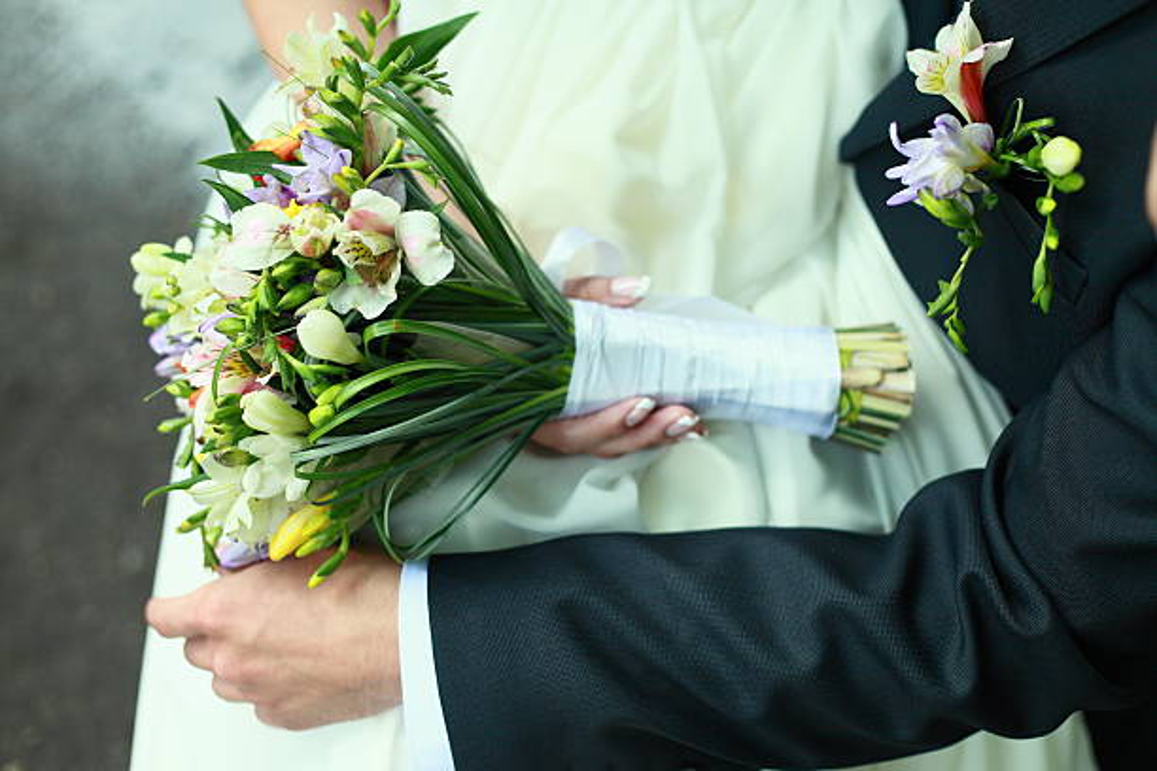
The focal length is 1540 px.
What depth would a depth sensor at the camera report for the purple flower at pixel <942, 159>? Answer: roughly 605 mm
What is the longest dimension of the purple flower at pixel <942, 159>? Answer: roughly 48 mm
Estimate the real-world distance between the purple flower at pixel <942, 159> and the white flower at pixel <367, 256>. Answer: roughly 229 mm
